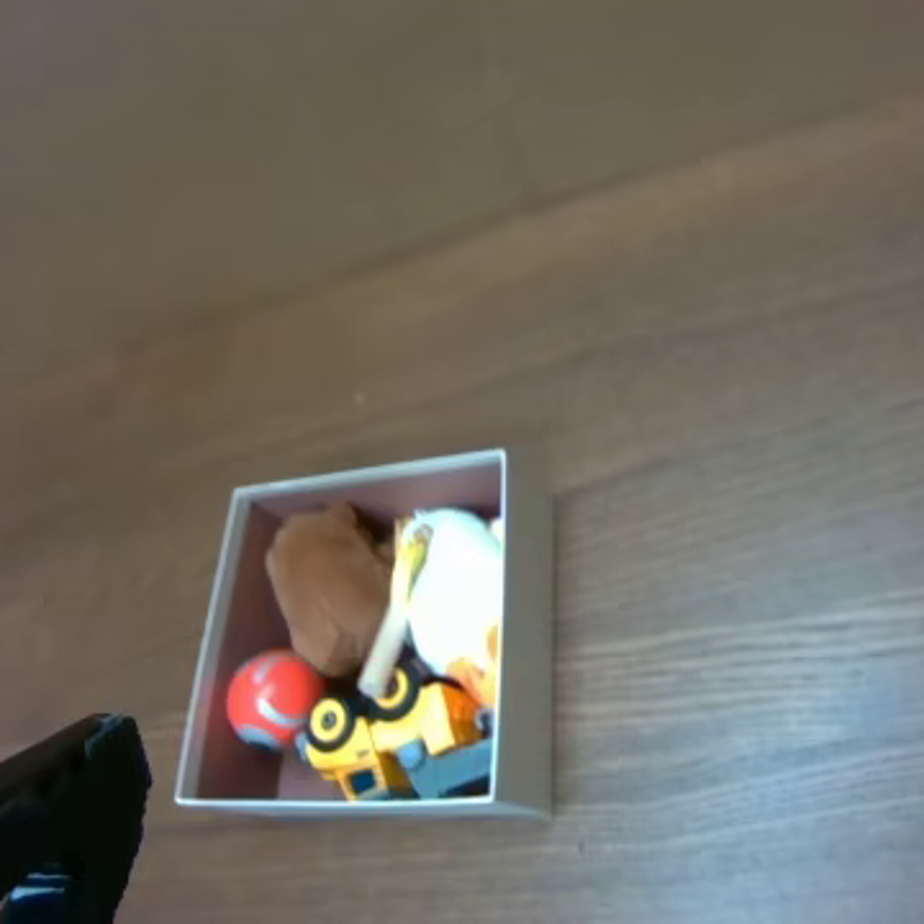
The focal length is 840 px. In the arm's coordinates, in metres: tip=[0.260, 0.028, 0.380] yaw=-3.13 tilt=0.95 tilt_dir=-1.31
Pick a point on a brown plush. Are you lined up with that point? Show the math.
Brown plush: at (327, 568)
Spot straight below the gripper: (780, 861)
Gap right in the picture ≈ -0.239 m
Gap up in the picture ≈ 0.159 m
Picture right, in the arm's axes = (cos(yaw), sin(yaw)) = (cos(-3.13), sin(-3.13)) = (-1.000, -0.012)
Picture up, in the arm's axes = (-sin(yaw), cos(yaw)) = (0.012, -1.000)
Move = gap right × picture right + gap up × picture up = -0.239 × (-1.000, -0.012) + 0.159 × (0.012, -1.000) = (0.241, -0.156) m
Goal = tip + move = (0.260, 0.028) + (0.241, -0.156) = (0.501, -0.128) m
Distance to move = √(0.241² + (-0.156)²) = 0.287 m
Lined up (within 0.02 m)? 0.287 ≥ 0.02, so no
